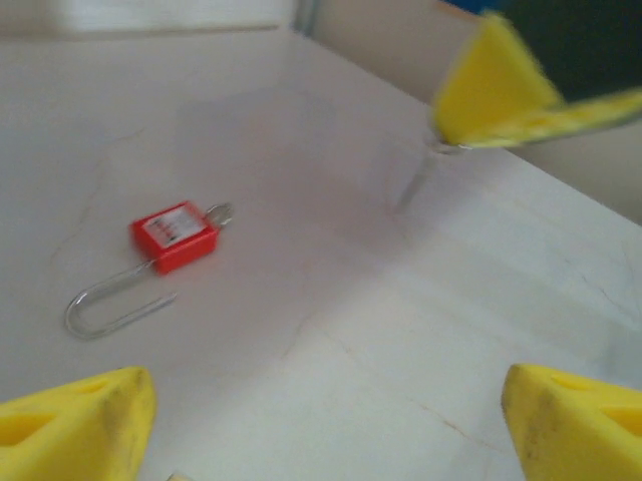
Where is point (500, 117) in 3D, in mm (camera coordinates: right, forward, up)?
(57, 124, 39)

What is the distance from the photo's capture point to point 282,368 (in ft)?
0.772

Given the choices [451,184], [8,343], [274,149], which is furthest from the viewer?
[451,184]

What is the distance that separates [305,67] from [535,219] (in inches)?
15.68

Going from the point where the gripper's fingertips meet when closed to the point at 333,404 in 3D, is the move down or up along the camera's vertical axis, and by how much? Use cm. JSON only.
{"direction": "down", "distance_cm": 6.0}

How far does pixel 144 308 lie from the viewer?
0.241 metres

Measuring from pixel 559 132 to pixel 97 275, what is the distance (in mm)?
261

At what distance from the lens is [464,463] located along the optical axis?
0.719ft

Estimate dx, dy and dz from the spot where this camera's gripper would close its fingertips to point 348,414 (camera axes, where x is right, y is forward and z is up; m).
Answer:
(0.014, 0.130, -0.065)

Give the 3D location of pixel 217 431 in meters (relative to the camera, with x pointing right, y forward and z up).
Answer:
(-0.053, 0.200, -0.098)

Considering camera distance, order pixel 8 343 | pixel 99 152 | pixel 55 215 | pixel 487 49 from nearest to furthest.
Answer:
pixel 487 49 < pixel 8 343 < pixel 55 215 < pixel 99 152

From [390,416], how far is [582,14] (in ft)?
0.680

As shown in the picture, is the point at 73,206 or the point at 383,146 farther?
the point at 383,146

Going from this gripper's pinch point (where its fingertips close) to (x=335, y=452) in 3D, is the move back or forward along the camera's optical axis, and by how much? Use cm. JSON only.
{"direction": "forward", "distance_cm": 11.4}

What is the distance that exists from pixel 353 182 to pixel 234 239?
0.153 metres

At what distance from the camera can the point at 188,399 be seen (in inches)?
8.21

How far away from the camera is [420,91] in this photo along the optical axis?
0.679 m

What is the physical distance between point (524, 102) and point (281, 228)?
23.0cm

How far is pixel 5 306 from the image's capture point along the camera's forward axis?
0.221 metres

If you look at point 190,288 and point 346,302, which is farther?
point 346,302

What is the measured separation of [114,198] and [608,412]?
0.321 meters

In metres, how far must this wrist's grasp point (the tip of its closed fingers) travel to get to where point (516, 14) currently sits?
0.116

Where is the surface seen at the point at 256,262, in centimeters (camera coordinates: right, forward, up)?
(-4.8, 29.1, -1.6)

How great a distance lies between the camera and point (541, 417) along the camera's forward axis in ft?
0.259

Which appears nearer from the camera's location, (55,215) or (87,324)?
(87,324)

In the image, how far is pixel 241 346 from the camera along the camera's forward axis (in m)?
0.239

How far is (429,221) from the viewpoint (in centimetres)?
38.5
